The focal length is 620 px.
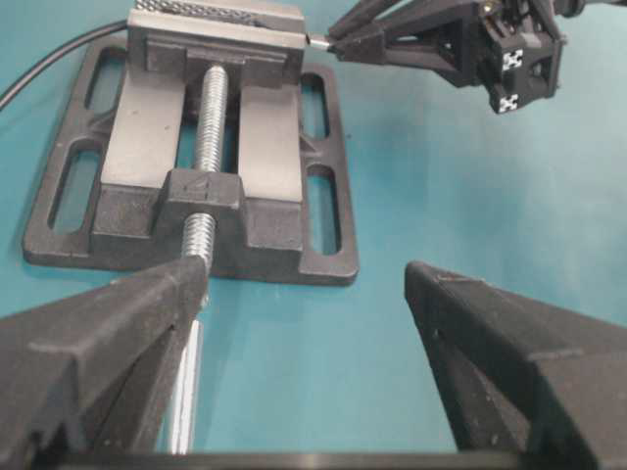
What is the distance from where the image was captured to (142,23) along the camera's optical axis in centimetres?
34.3

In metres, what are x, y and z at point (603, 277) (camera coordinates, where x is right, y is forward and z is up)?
(0.178, 0.366, -0.027)

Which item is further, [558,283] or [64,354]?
[558,283]

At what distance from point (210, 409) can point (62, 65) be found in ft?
0.809

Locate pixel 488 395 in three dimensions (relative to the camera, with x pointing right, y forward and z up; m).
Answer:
(0.039, 0.131, -0.035)

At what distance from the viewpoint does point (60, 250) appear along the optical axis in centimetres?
29.1

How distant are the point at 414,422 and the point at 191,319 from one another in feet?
0.547

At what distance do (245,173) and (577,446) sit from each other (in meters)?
0.252

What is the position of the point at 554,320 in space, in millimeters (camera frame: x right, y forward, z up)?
(44, 109, -16)

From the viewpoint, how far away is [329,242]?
343 mm

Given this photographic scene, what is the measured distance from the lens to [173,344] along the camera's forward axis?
141 mm

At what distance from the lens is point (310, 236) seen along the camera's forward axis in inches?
13.14

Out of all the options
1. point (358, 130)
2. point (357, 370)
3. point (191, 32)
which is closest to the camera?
point (357, 370)

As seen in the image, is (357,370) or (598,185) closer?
(357,370)

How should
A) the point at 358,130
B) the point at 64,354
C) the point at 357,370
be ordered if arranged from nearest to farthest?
the point at 64,354
the point at 357,370
the point at 358,130

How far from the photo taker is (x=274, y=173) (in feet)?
1.072

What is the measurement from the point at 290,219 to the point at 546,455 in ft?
0.733

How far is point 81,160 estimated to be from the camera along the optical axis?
0.345 meters

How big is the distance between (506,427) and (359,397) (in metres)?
0.166

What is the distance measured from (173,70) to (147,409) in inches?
10.51

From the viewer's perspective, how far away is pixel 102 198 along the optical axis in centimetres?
29.2

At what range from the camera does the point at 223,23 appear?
35.9 centimetres

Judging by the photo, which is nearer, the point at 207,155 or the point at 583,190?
the point at 207,155
